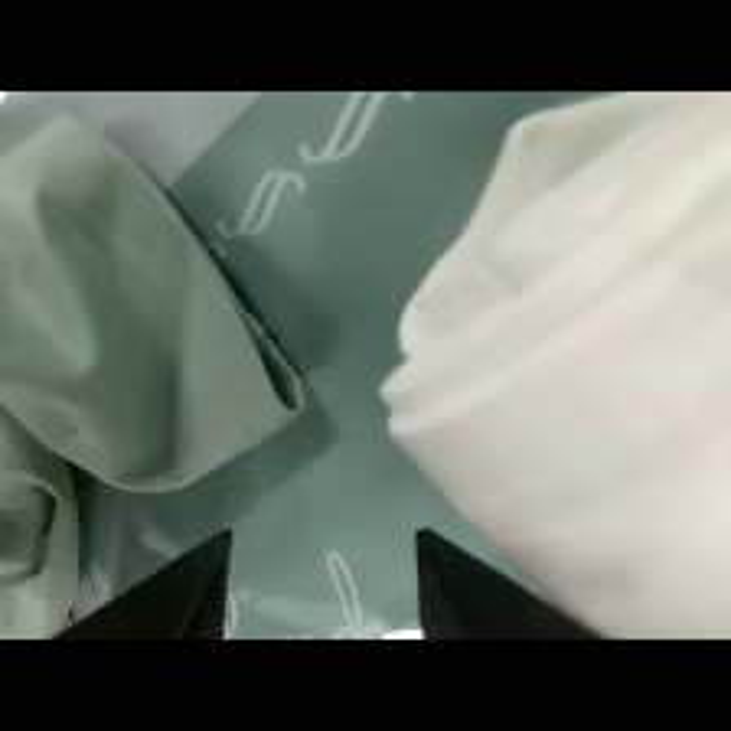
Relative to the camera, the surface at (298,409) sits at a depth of 20.8 centimetres.
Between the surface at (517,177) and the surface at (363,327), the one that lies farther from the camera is the surface at (363,327).
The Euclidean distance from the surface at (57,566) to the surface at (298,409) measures 17.9 centimetres.
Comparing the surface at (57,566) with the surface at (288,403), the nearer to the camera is the surface at (288,403).
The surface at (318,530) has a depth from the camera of 23.0 centimetres.
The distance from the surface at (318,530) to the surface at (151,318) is 8.1 centimetres.
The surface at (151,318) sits 21.4 centimetres from the camera.
